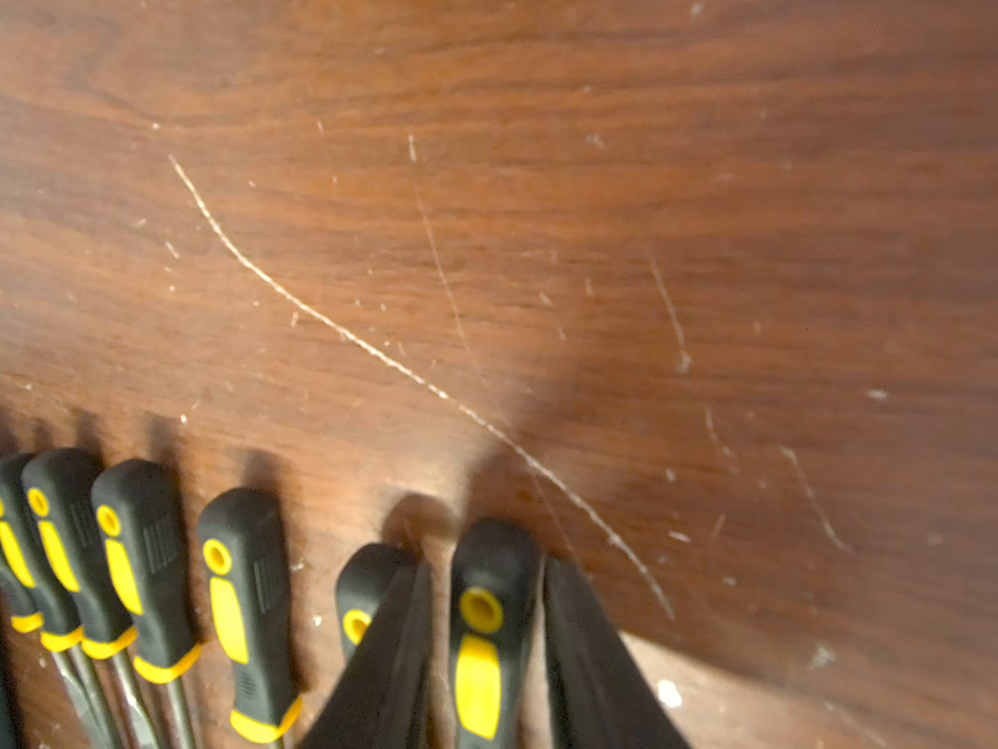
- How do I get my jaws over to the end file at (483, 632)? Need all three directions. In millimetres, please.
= 1 to the left / 1 down / 5 back
